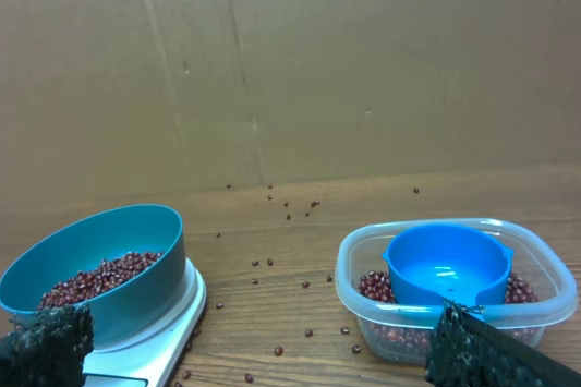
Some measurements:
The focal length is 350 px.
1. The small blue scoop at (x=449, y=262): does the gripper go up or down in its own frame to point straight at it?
down
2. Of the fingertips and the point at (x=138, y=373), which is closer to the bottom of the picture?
The point at (x=138, y=373).
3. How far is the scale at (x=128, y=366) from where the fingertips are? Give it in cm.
26.3
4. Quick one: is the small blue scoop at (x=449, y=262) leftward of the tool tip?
No.
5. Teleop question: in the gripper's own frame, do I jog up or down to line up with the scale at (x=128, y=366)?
down
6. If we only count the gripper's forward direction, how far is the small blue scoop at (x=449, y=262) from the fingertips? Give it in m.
0.187
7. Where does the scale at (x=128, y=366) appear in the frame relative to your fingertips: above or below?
Below.
